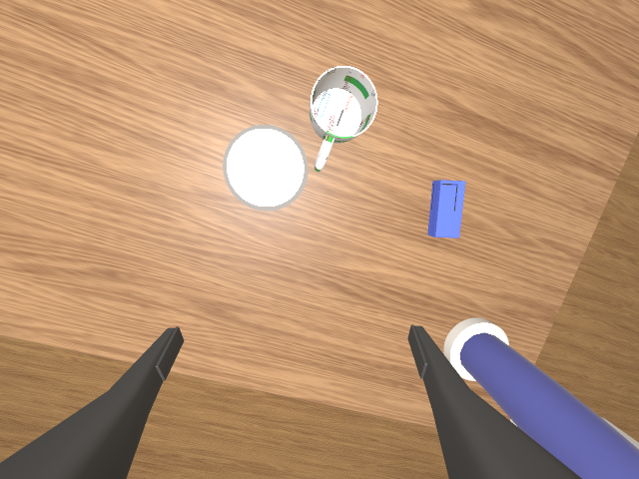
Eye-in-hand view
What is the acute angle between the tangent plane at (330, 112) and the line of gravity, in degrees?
About 90 deg
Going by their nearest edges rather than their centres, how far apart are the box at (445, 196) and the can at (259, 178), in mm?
About 171 mm
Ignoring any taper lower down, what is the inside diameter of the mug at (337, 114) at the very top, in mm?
About 67 mm
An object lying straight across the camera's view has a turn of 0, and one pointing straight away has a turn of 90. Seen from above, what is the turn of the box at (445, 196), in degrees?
About 88 deg
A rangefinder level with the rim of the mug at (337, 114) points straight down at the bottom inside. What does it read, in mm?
About 50 mm
